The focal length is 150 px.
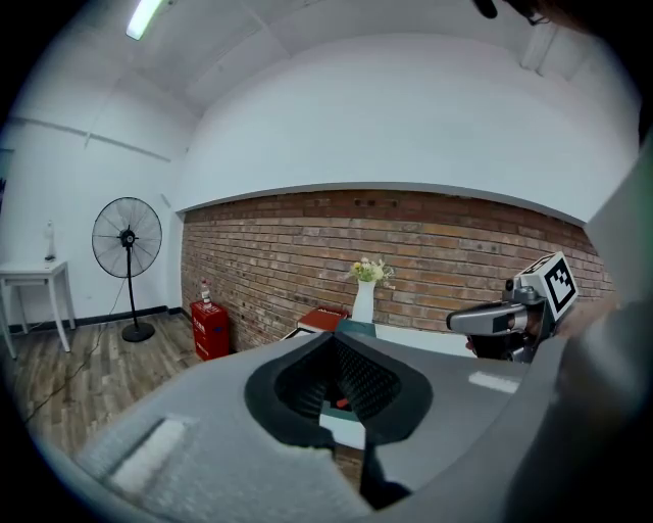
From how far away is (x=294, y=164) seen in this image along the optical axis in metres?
0.784

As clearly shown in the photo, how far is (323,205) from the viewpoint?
0.873m

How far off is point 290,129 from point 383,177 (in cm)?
70.5

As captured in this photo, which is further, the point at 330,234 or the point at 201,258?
the point at 201,258

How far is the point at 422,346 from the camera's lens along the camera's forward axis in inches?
21.64

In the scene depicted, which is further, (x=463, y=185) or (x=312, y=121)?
(x=312, y=121)

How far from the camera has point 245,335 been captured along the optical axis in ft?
3.710

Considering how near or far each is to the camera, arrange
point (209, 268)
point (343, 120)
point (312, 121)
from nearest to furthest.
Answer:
1. point (343, 120)
2. point (312, 121)
3. point (209, 268)

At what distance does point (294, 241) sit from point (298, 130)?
2.316 ft

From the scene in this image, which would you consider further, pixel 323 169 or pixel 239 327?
pixel 239 327

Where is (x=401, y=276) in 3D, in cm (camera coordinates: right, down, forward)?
(36.0, 9.3, 71.5)

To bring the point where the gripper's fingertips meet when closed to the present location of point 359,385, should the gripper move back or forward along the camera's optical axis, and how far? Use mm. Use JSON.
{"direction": "back", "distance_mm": 39}

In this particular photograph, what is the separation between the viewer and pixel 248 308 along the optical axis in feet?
3.607

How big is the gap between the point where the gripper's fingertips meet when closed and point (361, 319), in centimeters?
60.7

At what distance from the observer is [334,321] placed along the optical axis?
667 millimetres

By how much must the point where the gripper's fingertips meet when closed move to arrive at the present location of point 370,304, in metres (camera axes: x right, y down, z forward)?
(0.182, 0.159, 0.549)

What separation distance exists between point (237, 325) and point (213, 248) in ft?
2.498

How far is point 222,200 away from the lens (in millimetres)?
1095

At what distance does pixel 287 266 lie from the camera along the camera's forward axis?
3.147 ft

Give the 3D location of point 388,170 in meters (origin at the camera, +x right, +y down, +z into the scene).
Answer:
(0.265, -0.388, 0.606)

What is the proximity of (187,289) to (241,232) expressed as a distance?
1396 mm

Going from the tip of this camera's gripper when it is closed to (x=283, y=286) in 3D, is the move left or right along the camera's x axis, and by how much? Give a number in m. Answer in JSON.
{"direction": "left", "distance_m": 0.303}

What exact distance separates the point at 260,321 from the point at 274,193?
91.5cm

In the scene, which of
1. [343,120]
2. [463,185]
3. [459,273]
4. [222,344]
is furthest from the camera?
[222,344]

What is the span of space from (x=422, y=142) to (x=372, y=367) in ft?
2.804

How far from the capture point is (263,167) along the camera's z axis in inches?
34.34

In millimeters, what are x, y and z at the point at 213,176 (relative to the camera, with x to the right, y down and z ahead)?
(-1043, -740, 1115)
